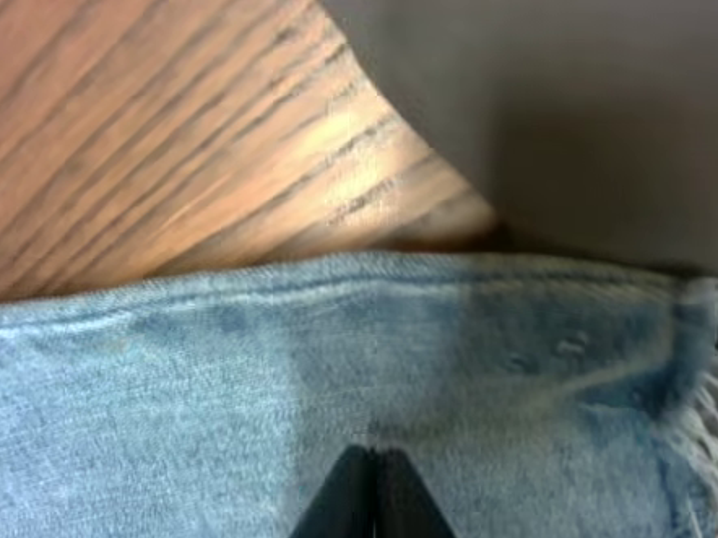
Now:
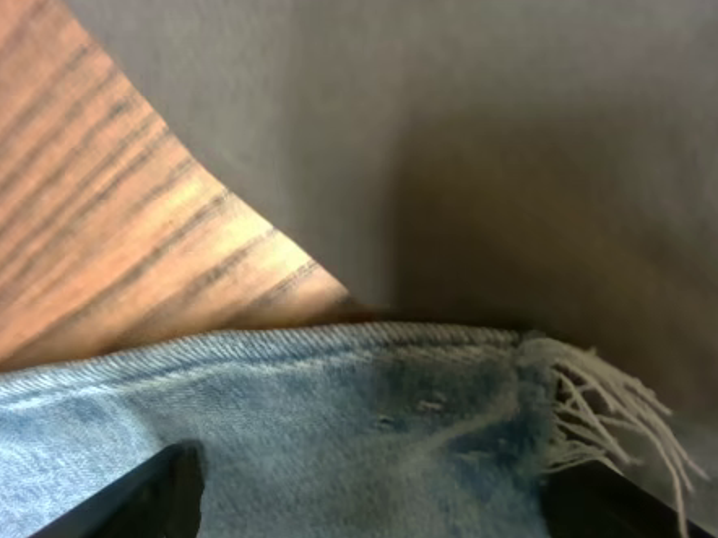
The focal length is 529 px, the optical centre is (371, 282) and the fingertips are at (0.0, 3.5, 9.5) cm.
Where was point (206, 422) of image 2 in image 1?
[339, 343]
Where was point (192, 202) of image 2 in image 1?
[345, 132]
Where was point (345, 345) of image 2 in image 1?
[496, 273]
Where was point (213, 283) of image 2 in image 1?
[359, 210]
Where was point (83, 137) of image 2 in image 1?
[248, 63]
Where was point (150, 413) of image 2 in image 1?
[290, 328]
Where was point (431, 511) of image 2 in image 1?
[546, 450]
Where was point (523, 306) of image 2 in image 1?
[685, 253]
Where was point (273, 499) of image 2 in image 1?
[391, 425]
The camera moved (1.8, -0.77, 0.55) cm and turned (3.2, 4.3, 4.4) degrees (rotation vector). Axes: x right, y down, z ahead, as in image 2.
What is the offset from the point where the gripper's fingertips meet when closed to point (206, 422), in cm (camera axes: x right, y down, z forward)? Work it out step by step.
Same point in image 1: (339, 343)
Lens distortion: small
Corrected for the turn = (339, 343) rotated by (-3.2, -4.3, -4.4) degrees = (305, 378)
Disparity in x = 305 - 206 = 99 px
Pixels from centre = 305 - 371 = -66 px
Depth = (focal length * move right - pixels from centre * move ahead) / disparity = (529 * 1.8 - (-66) * 0.55) / 99 = (952.2 - (-36.3)) / 99 = 988.5 / 99 = 10.0 cm
Right of the camera = (x - centre x) * depth / focal length = (206 - 371) * 10.0 / 529 = -3.1 cm
Down from the camera = (y - centre y) * depth / focal length = (422 - 282) * 10.0 / 529 = 2.6 cm
Offset = (right, down, depth) - fingertips = (-3.1, 2.6, 10.0) - (0.0, 3.5, 9.5) = (-3.1, -0.9, 0.5) cm
Would the fingertips close on that exact spot? maybe
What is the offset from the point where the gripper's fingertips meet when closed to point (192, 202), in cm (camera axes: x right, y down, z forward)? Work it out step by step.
Same point in image 1: (345, 132)
Lens distortion: small
Corrected for the turn = (345, 132) rotated by (-3.2, -4.3, -4.4) degrees = (295, 166)
Disparity in x = 295 - 192 = 103 px
Pixels from centre = 295 - 371 = -76 px
Depth = (focal length * move right - pixels from centre * move ahead) / disparity = (529 * 1.8 - (-76) * 0.55) / 103 = (952.2 - (-41.8)) / 103 = 994 / 103 = 9.7 cm
Right of the camera = (x - centre x) * depth / focal length = (192 - 371) * 9.7 / 529 = -3.3 cm
Down from the camera = (y - centre y) * depth / focal length = (202 - 282) * 9.7 / 529 = -1.5 cm
Offset = (right, down, depth) - fingertips = (-3.3, -1.5, 9.7) - (0.0, 3.5, 9.5) = (-3.3, -5.0, 0.2) cm
Would the fingertips close on that exact spot? no
